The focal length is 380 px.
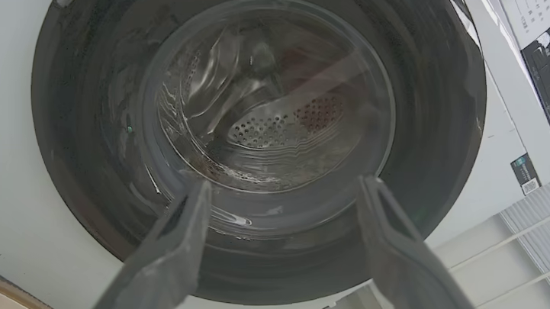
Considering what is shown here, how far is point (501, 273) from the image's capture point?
6.241ft

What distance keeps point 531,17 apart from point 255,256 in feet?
1.44

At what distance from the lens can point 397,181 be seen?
46.1 cm

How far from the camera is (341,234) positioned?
1.630ft

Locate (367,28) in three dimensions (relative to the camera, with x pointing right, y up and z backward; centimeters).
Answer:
(9.6, 13.1, -38.8)

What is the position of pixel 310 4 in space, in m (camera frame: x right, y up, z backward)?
(0.037, 0.153, -0.383)

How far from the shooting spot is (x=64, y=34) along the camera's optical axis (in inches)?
14.35

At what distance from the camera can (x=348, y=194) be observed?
1.651 ft

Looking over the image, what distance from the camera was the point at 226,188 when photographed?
1.787ft

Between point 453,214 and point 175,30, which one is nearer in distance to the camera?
point 175,30

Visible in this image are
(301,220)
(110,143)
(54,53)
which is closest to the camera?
(54,53)

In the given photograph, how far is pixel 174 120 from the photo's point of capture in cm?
49.1

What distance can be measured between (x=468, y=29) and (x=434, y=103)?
0.268ft

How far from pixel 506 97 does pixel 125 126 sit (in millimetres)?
452

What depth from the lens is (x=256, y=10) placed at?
40.1cm

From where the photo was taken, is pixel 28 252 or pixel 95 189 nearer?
pixel 95 189

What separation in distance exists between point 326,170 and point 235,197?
13.8cm

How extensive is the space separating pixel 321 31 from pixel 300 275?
1.045 feet

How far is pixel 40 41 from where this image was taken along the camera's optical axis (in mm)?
369

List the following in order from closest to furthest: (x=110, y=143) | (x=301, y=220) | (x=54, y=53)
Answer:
1. (x=54, y=53)
2. (x=110, y=143)
3. (x=301, y=220)

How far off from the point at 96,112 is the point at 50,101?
0.144 feet

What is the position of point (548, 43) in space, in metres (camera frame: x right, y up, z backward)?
(0.314, 0.129, -0.415)

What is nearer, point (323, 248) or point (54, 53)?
point (54, 53)
